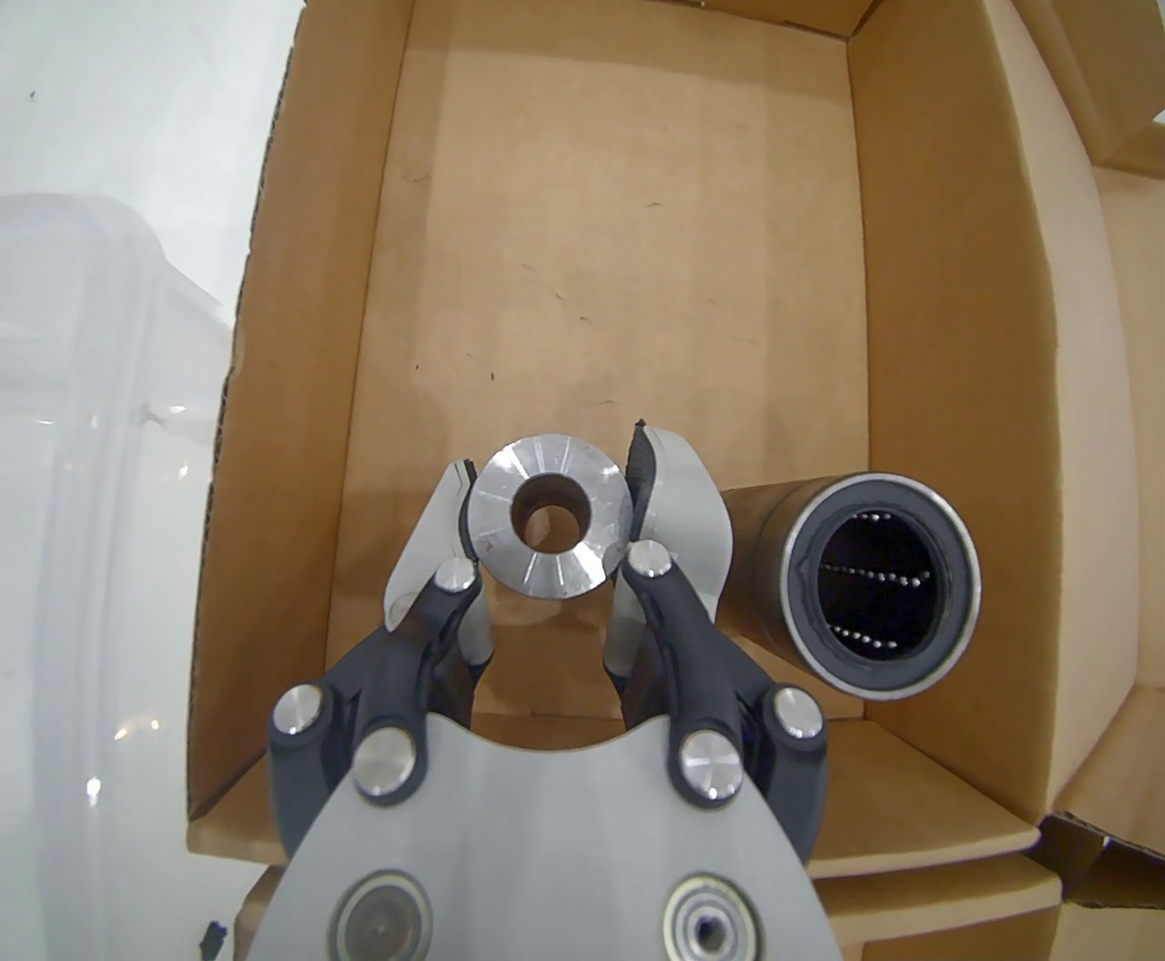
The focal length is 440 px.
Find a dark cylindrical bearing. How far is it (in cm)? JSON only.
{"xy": [899, 579], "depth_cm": 10.4}
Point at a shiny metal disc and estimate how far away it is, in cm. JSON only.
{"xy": [528, 475], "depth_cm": 11.0}
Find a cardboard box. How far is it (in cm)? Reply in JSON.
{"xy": [803, 251], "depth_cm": 17.6}
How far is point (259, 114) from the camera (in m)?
0.173
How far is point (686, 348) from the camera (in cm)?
17.0
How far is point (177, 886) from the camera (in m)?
0.144
